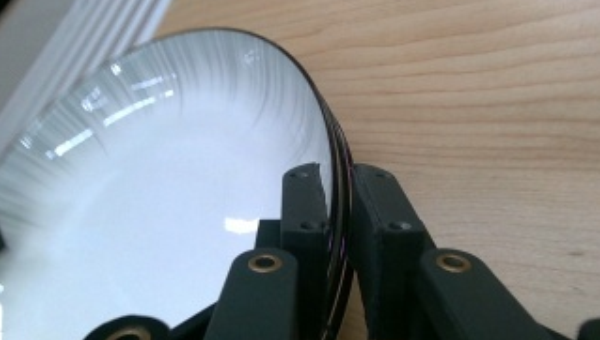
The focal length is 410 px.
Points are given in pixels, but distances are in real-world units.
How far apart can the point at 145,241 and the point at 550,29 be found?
183mm

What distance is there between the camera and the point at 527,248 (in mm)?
121

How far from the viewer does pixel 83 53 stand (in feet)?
1.117

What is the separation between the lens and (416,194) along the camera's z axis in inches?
5.74

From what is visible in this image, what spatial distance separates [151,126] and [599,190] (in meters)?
0.176

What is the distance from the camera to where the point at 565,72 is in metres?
0.143

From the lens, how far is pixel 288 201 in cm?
8.4

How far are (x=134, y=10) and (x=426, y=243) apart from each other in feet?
1.112

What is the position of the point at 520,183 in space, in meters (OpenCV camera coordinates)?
(0.071, 0.004, 0.131)

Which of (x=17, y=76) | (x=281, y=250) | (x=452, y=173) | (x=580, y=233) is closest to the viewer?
(x=281, y=250)

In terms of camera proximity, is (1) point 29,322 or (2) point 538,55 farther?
(1) point 29,322

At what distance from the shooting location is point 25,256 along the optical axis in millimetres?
185

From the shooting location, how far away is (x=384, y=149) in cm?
16.1

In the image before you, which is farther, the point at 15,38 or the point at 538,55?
the point at 15,38

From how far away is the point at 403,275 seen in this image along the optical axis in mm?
74

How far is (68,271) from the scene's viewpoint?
18.2cm

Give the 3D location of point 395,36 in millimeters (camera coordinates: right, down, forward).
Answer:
(44, -62, 189)

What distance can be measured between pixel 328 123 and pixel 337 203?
25 millimetres

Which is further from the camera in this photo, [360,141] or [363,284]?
[360,141]

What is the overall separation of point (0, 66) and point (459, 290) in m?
0.505

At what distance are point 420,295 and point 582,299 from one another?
7.0cm

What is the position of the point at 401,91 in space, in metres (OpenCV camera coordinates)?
(0.043, -0.033, 0.172)

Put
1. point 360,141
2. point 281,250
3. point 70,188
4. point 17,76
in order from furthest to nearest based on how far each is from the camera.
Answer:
1. point 17,76
2. point 70,188
3. point 360,141
4. point 281,250
